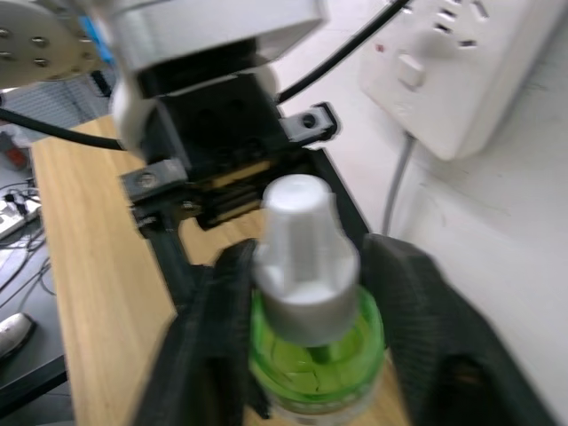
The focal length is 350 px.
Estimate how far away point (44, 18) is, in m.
0.171
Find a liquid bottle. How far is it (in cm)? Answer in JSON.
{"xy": [318, 341], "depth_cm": 8.9}
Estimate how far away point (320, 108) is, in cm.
13.7
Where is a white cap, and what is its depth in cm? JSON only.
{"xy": [306, 261], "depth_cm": 8.1}
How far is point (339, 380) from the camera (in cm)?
9.6
